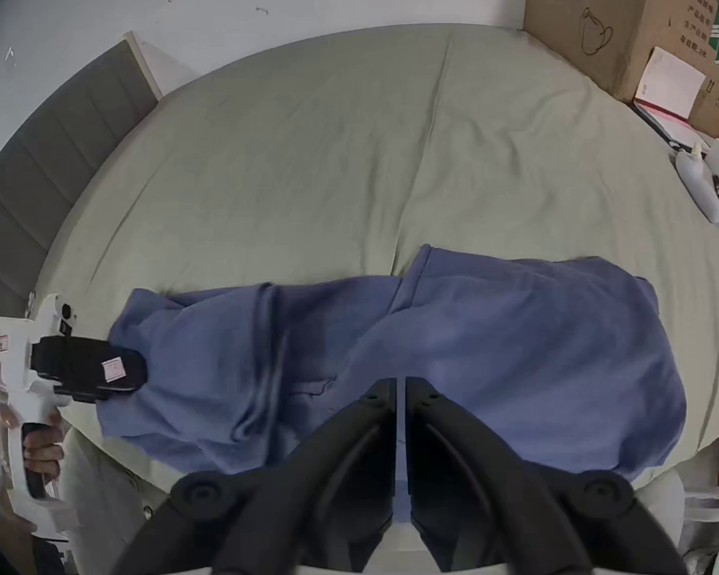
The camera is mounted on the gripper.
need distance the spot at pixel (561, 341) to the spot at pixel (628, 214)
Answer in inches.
7.6 inches
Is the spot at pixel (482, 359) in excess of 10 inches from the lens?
No
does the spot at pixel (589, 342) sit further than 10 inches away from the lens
No
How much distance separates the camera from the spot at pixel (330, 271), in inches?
9.0 inches
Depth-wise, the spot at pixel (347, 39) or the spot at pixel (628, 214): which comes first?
The spot at pixel (628, 214)
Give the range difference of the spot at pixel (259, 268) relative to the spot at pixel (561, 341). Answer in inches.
3.6 inches
